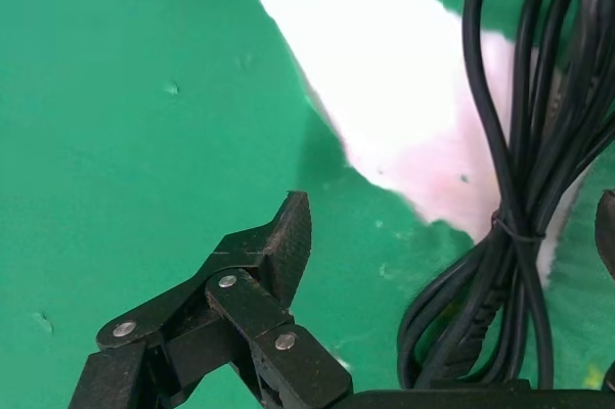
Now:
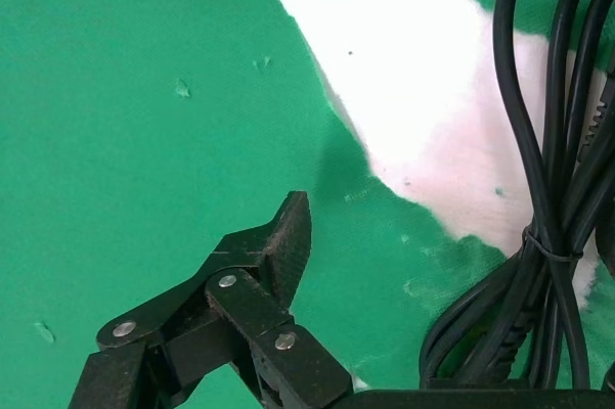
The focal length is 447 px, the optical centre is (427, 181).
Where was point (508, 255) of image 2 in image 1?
[475, 237]
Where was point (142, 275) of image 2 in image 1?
[136, 265]
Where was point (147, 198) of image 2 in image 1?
[140, 191]
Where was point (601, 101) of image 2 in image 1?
[558, 94]
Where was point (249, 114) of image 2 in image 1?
[234, 109]
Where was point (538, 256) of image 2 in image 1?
[505, 237]
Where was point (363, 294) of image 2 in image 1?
[342, 279]
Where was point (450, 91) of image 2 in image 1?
[418, 85]
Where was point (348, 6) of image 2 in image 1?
[323, 8]
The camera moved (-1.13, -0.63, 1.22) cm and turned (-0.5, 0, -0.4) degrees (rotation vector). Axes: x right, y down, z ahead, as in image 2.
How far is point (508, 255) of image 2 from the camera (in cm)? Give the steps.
Same point in image 1: (475, 237)
Lens distortion: small
With the camera's turn undone = (475, 237) rotated by (0.5, 0, 0.4) degrees = (475, 233)
Disparity in x = 475 − 508 = -33 px
Pixels from centre = 475 − 427 = 48 px
Depth = (focal length × move right − pixels from centre × move ahead) ÷ disparity = (447 × (-1.13) − 48 × 1.22) ÷ (-33) = (-505.11 − 58.56) ÷ (-33) = -563.67 ÷ (-33) = 17.1 cm
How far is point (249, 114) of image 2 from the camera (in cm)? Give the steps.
Same point in image 1: (234, 109)
Lens distortion: small
With the camera's turn undone = (234, 109) rotated by (0.5, 0, 0.4) degrees = (234, 104)
Disparity in x = 234 − 249 = -15 px
Pixels from centre = 234 − 427 = -193 px
Depth = (focal length × move right − pixels from centre × move ahead) ÷ disparity = (447 × (-1.13) − (-193) × 1.22) ÷ (-15) = (-505.11 − (-235.46)) ÷ (-15) = -269.65 ÷ (-15) = 18.0 cm
